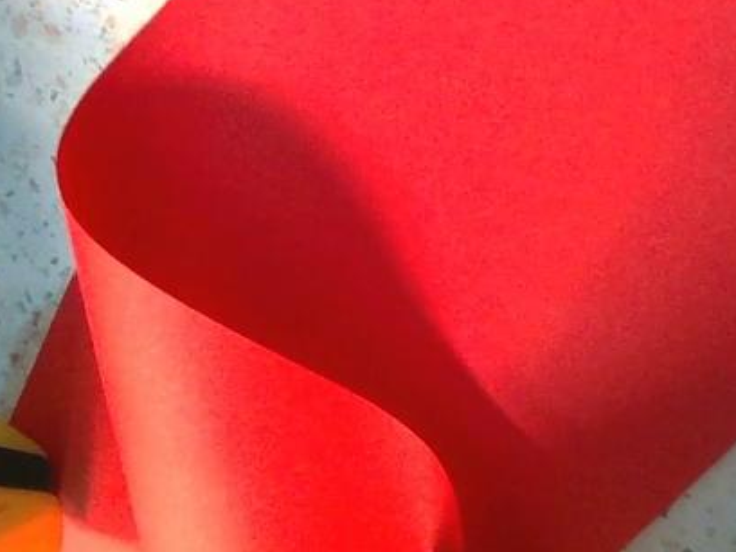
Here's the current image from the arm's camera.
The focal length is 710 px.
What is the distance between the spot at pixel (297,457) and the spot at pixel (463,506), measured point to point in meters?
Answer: Best guess: 0.025 m.
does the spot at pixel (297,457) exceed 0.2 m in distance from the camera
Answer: No.
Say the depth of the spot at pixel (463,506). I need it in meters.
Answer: It's 0.092 m away.
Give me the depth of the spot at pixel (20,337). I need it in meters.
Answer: I'd say 0.144 m.
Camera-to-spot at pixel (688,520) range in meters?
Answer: I'd estimate 0.079 m.
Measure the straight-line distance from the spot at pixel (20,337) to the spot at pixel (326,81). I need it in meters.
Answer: My estimate is 0.086 m.
